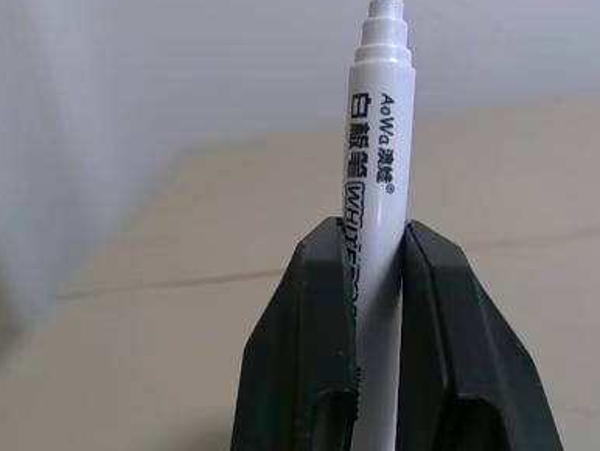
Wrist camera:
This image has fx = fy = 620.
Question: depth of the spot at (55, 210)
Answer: Depth: 108.9 cm.

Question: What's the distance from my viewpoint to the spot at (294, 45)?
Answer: The camera is 99.3 cm from the spot at (294, 45).

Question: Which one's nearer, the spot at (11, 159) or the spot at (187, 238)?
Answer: It looks like the spot at (187, 238) is nearer.

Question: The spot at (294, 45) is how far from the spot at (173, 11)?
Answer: Around 20.3 cm.

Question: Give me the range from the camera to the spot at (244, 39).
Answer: The spot at (244, 39) sits about 99.6 cm away.

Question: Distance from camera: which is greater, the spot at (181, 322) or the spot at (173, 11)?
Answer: It's the spot at (173, 11).

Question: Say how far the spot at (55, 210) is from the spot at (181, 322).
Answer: They're about 67.9 cm apart.

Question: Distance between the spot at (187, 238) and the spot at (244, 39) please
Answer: It's about 46.3 cm.

